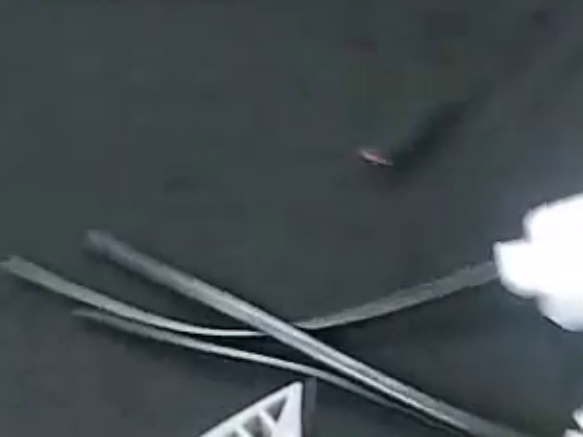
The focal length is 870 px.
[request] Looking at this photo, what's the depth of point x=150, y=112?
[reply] 238mm
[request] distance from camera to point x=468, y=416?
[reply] 191mm
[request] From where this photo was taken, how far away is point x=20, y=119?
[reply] 245mm
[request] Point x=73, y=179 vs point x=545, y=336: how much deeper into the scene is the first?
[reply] 37mm
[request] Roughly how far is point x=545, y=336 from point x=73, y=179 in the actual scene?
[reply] 127mm
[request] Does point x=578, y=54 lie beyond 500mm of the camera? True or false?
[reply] false
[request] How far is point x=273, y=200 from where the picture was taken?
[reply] 223mm
